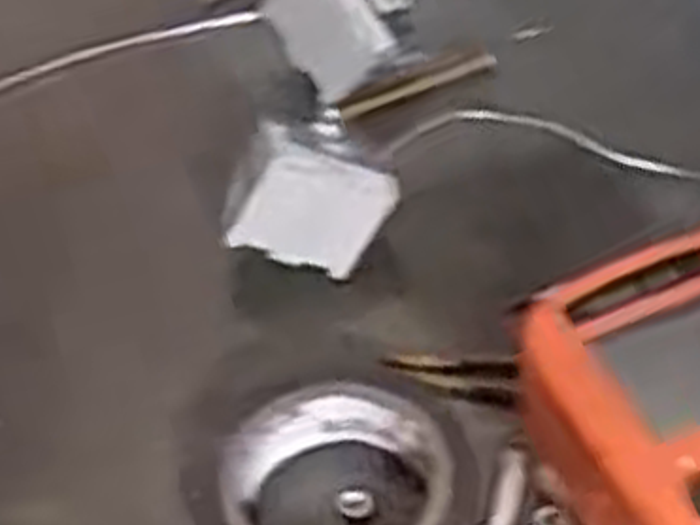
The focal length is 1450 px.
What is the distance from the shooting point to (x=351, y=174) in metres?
0.373

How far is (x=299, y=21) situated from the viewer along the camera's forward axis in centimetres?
43.5

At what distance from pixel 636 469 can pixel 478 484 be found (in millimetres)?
75

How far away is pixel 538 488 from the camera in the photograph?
1.115 feet

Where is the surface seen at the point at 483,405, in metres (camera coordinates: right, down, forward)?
(0.033, 0.035, 0.359)

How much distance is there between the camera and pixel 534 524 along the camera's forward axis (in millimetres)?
335

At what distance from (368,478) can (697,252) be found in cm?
10.1

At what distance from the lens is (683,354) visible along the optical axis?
0.942 feet

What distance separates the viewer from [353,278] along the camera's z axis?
0.391 metres

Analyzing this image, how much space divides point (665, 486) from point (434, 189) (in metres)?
0.145

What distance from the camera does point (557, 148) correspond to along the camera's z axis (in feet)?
1.305

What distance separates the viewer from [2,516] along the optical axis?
0.348 meters

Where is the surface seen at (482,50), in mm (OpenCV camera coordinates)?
(41, -66, 446)

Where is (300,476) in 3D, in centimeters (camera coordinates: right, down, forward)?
(-1.2, 5.2, 35.7)

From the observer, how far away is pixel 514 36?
452 millimetres

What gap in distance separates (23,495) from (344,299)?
96 millimetres
